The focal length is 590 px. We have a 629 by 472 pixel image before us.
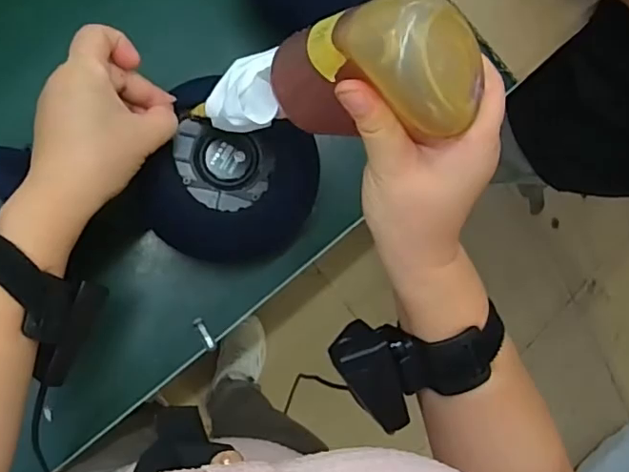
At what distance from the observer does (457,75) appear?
251mm

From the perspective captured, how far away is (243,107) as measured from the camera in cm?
32.4

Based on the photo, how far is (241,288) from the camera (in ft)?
1.558

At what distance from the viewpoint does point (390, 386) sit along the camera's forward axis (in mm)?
339

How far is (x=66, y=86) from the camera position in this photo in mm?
300

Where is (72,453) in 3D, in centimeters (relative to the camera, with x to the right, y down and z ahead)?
(-19.6, 17.7, 42.6)

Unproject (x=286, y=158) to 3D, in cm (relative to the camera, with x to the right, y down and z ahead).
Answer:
(-1.9, -5.5, 41.5)

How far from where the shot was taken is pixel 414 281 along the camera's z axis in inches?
12.24

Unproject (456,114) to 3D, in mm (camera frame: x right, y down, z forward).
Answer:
(65, -55, 253)

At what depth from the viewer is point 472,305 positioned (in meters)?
0.321

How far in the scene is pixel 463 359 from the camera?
31.7cm

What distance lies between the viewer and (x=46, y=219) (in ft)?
0.920
